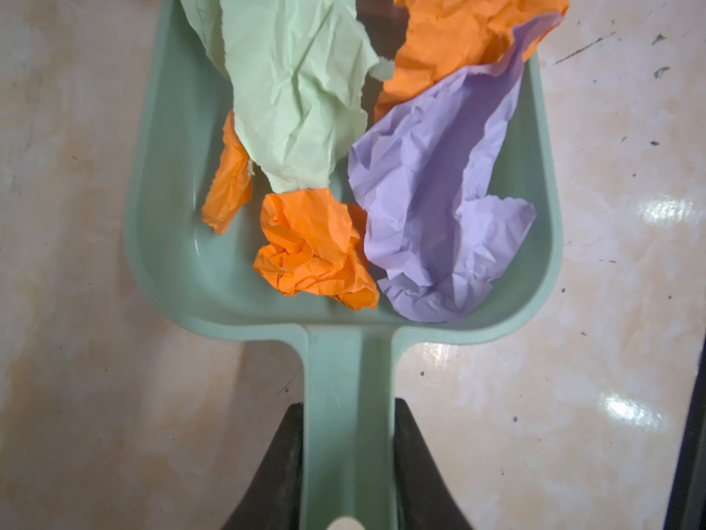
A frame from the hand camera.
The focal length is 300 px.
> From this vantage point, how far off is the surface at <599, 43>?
13.7 centimetres
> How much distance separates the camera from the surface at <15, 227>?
11.3 centimetres
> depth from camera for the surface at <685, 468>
15.2 centimetres
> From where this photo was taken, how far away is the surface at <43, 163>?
11.3 centimetres
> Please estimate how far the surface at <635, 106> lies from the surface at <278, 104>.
16.4 centimetres
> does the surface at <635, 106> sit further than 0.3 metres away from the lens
no
